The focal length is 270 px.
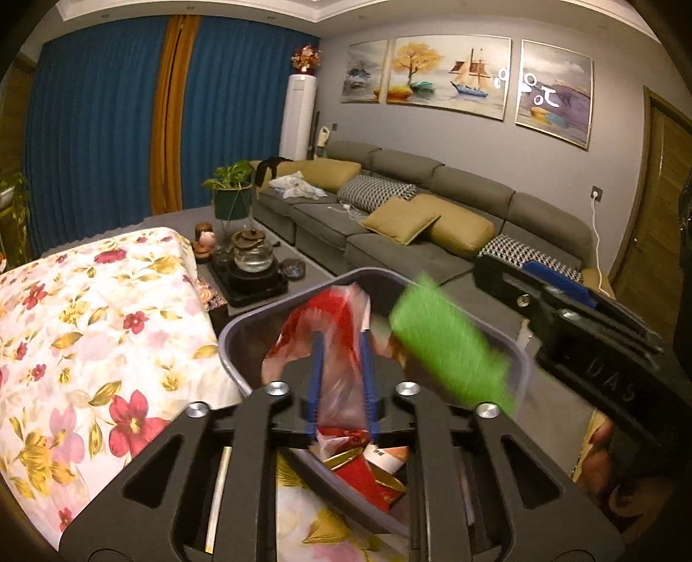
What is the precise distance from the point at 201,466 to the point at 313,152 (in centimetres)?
345.3

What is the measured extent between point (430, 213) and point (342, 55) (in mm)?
2424

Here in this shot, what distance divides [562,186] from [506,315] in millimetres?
1169

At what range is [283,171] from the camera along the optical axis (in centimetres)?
246.6

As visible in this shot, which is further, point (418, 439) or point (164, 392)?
point (164, 392)

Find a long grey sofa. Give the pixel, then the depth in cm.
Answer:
(411, 257), 138.5 cm

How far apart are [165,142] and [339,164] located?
6.286ft

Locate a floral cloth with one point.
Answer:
[87,324]

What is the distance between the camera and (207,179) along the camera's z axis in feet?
8.449

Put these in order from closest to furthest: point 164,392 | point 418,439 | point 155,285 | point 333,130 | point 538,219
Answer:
point 418,439 → point 164,392 → point 155,285 → point 538,219 → point 333,130

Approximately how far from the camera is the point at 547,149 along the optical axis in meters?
1.283

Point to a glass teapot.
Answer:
[253,259]

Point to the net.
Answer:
(450,350)

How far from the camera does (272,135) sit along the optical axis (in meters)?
2.843

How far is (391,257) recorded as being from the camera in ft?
4.563

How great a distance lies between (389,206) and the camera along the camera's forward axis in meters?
1.719

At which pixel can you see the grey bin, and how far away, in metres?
(229, 342), 0.185 metres

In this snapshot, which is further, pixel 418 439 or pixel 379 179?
pixel 379 179

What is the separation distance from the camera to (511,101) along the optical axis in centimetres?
134.9

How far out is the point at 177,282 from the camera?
0.324 metres

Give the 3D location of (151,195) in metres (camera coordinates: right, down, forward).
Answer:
(-2.117, -0.879, 2.232)

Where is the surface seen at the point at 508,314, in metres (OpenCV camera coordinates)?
(0.741, 0.173, 1.011)
